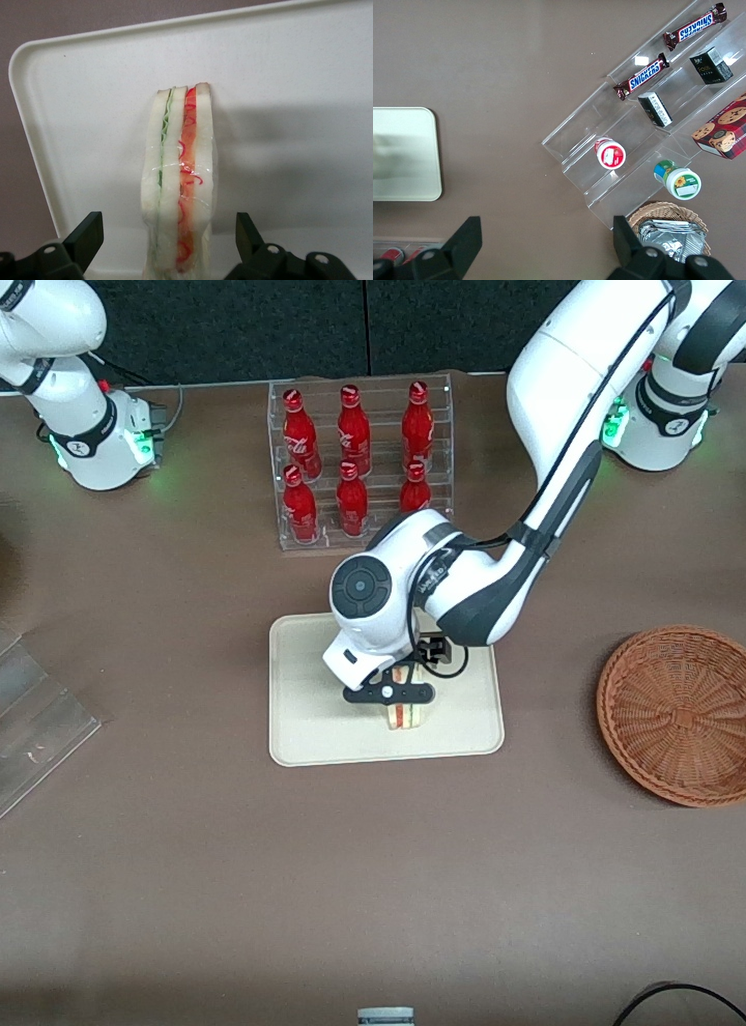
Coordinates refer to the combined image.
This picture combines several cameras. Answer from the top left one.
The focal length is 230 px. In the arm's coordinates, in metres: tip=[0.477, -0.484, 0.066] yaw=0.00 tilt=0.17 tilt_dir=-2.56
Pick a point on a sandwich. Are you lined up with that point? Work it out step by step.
Sandwich: pixel (181, 174)
Going straight down, the gripper lands at: (171, 215)
Offset right in the image ≈ 0.010 m
Offset up in the image ≈ 0.037 m
Image right, in the arm's axes = (cos(yaw), sin(yaw)) = (cos(0.00), sin(0.00)) = (1.000, 0.000)
Image up, in the arm's axes = (-sin(yaw), cos(yaw)) = (0.000, 1.000)
Move = offset right × image right + offset up × image up = 0.010 × (1.000, 0.000) + 0.037 × (0.000, 1.000) = (0.010, 0.037) m
Goal = tip + move = (0.477, -0.484) + (0.010, 0.037) = (0.487, -0.447) m
Length of the move = √(0.010² + 0.037²) = 0.038 m
Lined up (within 0.02 m)? 0.038 ≥ 0.02, so no
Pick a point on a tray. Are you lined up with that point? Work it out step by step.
Tray: pixel (88, 116)
Going straight down, the gripper lands at: (171, 215)
Offset right in the image ≈ -0.093 m
Offset up in the image ≈ 0.063 m
Image right, in the arm's axes = (cos(yaw), sin(yaw)) = (cos(0.00), sin(0.00)) = (1.000, 0.000)
Image up, in the arm's axes = (-sin(yaw), cos(yaw)) = (0.000, 1.000)
Move = offset right × image right + offset up × image up = -0.093 × (1.000, 0.000) + 0.063 × (0.000, 1.000) = (-0.093, 0.063) m
Goal = tip + move = (0.477, -0.484) + (-0.093, 0.063) = (0.384, -0.421) m
Length of the move = √((-0.093)² + 0.063²) = 0.112 m
Lined up (within 0.02 m)? 0.112 ≥ 0.02, so no
